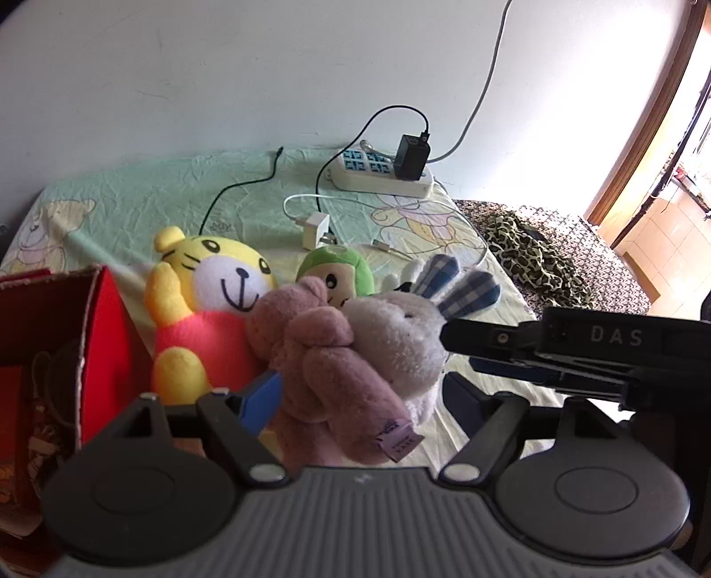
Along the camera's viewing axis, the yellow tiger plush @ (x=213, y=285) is 227 mm out.
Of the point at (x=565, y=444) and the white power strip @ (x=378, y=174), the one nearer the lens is the point at (x=565, y=444).
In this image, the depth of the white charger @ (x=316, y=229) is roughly 367 mm.
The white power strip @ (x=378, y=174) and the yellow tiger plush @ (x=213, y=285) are 343 mm apart.
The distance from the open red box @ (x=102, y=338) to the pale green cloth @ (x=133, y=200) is 347 mm.
